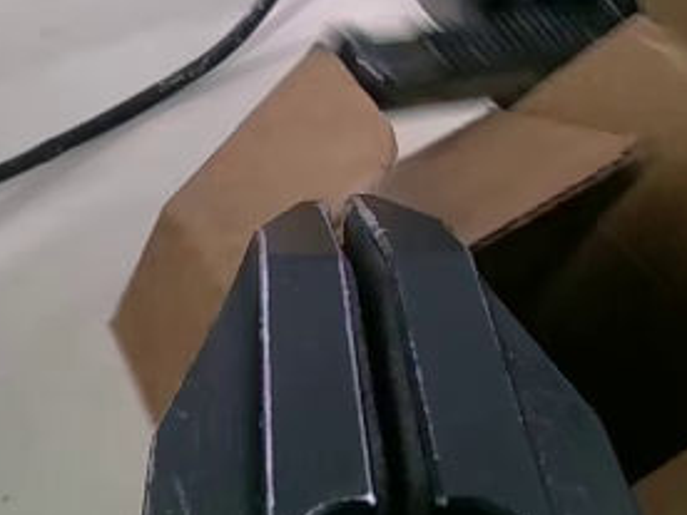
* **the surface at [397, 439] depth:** 7 cm.
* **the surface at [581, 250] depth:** 12 cm.
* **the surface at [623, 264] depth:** 12 cm.
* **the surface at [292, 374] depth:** 7 cm.
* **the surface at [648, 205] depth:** 11 cm.
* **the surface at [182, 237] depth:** 12 cm.
